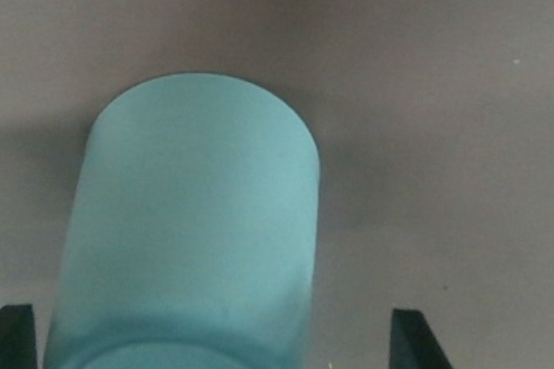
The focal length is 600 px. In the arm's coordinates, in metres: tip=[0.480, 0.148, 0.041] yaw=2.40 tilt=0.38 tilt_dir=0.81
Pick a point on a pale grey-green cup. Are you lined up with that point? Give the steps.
Pale grey-green cup: at (184, 259)
Going straight down, the gripper lands at: (219, 322)
Offset right in the picture: about -0.005 m
Offset up in the picture: about 0.040 m
Picture right, in the arm's axes = (cos(yaw), sin(yaw)) = (cos(2.40), sin(2.40)) = (-0.737, 0.675)
Picture up, in the arm's axes = (-sin(yaw), cos(yaw)) = (-0.675, -0.737)
Move = offset right * picture right + offset up * picture up = -0.005 * (-0.737, 0.675) + 0.040 * (-0.675, -0.737) = (-0.023, -0.033) m
New position = tip + move = (0.480, 0.148) + (-0.023, -0.033) = (0.457, 0.115) m
Distance to move = sqrt((-0.023)^2 + (-0.033)^2) = 0.040 m
Lined up (within 0.02 m)? 0.040 >= 0.02, so no
